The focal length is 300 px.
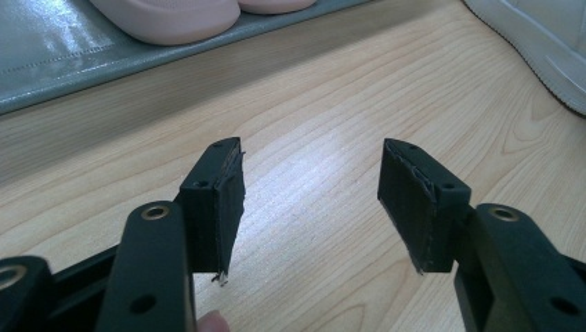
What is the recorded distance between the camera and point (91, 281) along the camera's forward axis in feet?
0.222

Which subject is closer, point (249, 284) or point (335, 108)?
point (249, 284)

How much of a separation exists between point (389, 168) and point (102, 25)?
0.222 meters

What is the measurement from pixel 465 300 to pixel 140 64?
0.708ft

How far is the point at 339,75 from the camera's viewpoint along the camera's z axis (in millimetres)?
246

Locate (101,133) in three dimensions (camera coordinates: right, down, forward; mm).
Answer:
(-110, -19, 171)

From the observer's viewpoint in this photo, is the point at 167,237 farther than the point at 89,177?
No

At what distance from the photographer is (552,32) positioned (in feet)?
0.997

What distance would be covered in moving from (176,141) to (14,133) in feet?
0.268

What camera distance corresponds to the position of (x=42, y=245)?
0.135 metres

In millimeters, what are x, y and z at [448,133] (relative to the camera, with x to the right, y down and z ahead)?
(124, -26, 238)

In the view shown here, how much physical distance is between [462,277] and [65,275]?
0.093 m

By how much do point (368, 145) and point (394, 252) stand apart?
7.5 cm

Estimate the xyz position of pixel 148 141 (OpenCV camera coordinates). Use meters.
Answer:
(-0.084, -0.014, 0.175)

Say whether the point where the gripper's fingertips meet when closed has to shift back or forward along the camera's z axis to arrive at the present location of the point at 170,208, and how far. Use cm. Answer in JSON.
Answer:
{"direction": "back", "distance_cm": 3.5}

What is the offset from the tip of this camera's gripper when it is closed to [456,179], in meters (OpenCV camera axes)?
(0.035, 0.002, -0.030)

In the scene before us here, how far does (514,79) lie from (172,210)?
1.189 feet

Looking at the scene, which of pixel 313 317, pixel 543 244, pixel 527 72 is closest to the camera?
pixel 543 244

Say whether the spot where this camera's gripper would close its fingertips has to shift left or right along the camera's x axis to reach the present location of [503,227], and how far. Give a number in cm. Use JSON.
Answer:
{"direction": "right", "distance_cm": 3.8}

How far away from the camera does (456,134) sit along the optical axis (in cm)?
23.9

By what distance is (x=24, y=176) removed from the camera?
0.489ft

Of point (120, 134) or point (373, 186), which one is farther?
point (373, 186)

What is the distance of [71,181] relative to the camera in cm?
15.3

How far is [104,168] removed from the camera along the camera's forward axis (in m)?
0.160

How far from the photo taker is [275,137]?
19.7cm

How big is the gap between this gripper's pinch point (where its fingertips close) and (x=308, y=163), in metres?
0.081

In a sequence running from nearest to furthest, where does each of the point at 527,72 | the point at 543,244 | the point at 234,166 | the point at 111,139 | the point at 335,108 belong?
the point at 543,244 → the point at 234,166 → the point at 111,139 → the point at 335,108 → the point at 527,72
